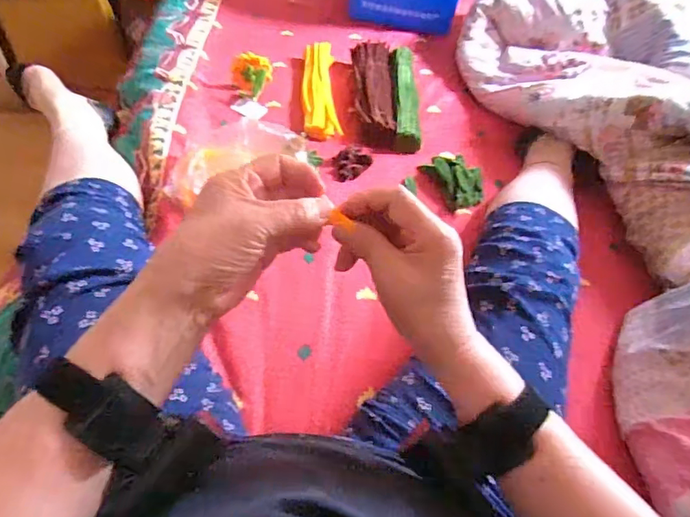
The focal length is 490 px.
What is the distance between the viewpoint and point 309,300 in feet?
2.156

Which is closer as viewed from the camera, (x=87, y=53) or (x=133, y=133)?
(x=133, y=133)

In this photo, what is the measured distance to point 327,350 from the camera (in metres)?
0.607

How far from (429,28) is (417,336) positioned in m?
1.030

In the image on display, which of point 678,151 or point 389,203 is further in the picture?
point 678,151

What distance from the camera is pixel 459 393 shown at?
318mm

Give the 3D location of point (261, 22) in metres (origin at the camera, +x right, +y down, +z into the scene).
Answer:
(-0.192, -0.546, 1.137)

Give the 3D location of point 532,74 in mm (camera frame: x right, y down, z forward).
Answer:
(350, -343, 917)

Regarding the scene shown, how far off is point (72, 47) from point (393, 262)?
5.279 feet

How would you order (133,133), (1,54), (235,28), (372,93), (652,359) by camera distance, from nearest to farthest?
(652,359), (133,133), (372,93), (235,28), (1,54)

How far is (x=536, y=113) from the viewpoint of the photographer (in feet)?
2.750

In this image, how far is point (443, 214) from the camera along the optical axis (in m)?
0.784

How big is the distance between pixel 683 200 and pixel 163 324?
2.251 feet

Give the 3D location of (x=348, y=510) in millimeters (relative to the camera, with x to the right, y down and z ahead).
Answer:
(2, 147, 288)

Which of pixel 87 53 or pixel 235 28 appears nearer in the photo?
pixel 235 28

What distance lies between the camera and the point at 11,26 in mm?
1456

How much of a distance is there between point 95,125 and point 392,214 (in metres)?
0.726

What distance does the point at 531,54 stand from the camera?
0.932 metres

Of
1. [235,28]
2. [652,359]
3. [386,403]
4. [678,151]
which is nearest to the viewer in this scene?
[386,403]

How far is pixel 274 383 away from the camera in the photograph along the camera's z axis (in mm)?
579

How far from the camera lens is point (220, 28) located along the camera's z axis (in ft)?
3.573

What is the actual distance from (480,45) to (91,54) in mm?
1201

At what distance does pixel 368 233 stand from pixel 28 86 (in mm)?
859
